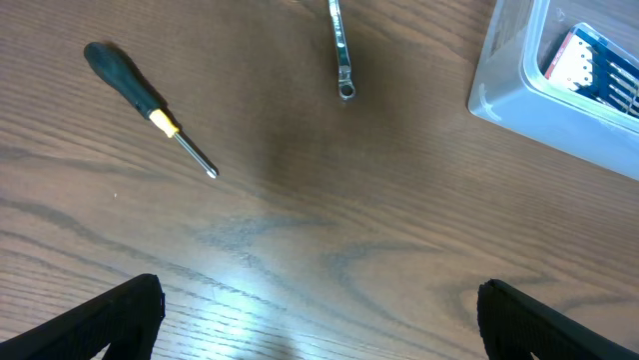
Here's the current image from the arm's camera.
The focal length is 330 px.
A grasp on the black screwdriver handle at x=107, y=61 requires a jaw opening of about 2.1 centimeters.
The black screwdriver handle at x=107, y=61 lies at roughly 26.3 centimeters from the camera.
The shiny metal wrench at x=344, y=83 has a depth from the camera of 29.5 centimeters.
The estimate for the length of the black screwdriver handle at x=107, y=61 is 7.6 centimeters.
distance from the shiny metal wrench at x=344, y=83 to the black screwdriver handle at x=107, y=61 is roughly 19.9 centimeters
